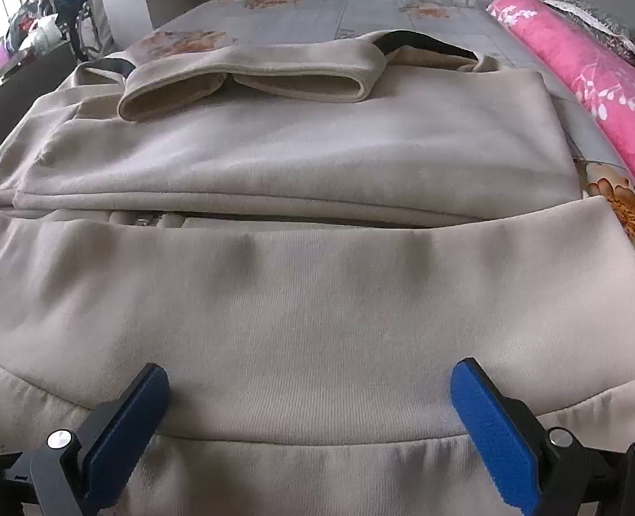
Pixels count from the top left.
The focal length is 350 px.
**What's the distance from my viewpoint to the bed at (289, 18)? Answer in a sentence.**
From where the picture was taken, the bed at (289, 18) is about 16.5 in away.

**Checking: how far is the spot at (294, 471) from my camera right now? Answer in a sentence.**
In camera coordinates, the spot at (294, 471) has a depth of 3.5 in.

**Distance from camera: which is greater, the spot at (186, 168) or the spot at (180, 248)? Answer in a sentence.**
Between the spot at (186, 168) and the spot at (180, 248), the greater distance from the camera belongs to the spot at (186, 168).

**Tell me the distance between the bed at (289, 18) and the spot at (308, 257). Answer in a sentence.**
The distance from the bed at (289, 18) to the spot at (308, 257) is 17.6 in.

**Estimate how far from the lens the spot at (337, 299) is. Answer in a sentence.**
The spot at (337, 299) is at a depth of 5.0 in.

